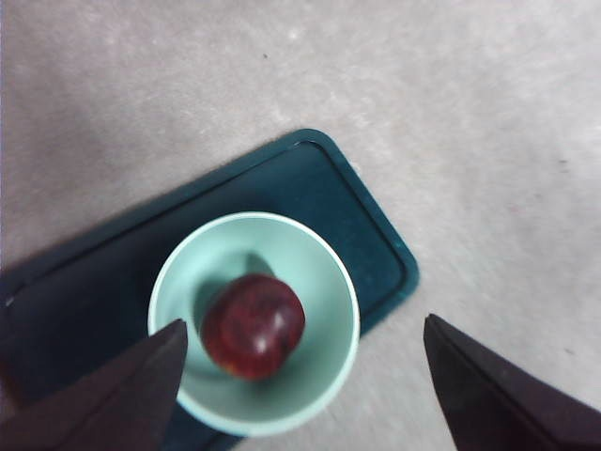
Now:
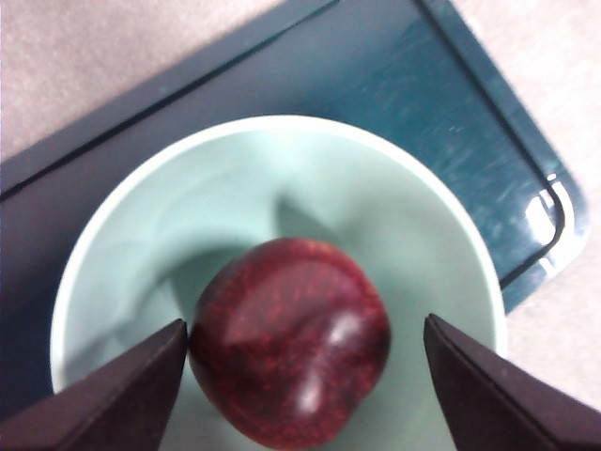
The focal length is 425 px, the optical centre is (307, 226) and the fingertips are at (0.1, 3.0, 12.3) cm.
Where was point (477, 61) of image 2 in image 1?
[357, 187]
